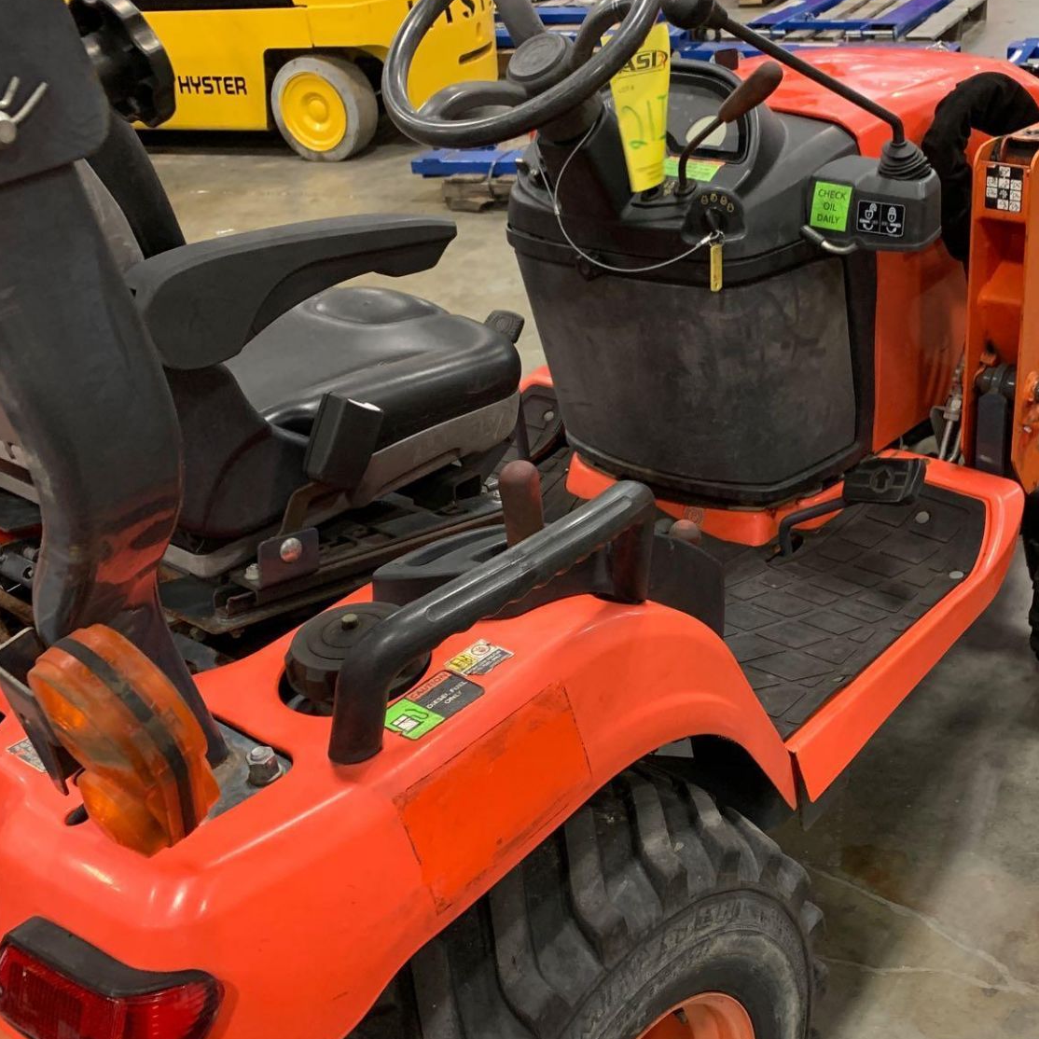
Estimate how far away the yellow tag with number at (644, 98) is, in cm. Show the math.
Opposite edges: (654, 24), (645, 193)
True size ~ 26.6 cm
Size in pixels = sqrt((654 - 645)**2 + (193 - 24)**2) = 169 px
Focal length ~ 1320 px
Distance = focal length * true size / size in pixels = 1320 * 26.6 / 169 = 207.8 cm
